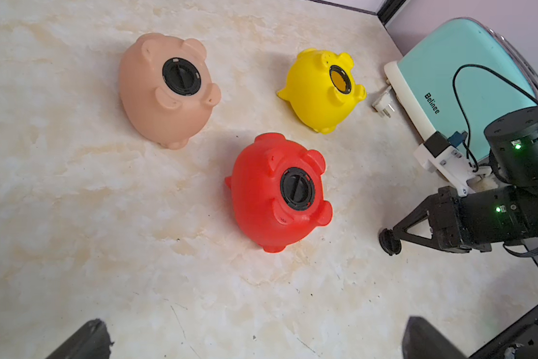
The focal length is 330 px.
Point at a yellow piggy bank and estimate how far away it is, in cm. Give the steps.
Pixel: (321, 90)
Endpoints: (295, 113), (350, 56)
Size in pixels = sqrt((350 - 295)^2 + (113 - 56)^2) = 79 px
Real size ≈ 11.5 cm
Distance from the camera = focal length * real size / size in pixels = 330 * 11.5 / 79 = 48.0 cm
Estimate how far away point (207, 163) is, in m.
0.42
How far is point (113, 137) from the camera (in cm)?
38.4
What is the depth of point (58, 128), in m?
0.36
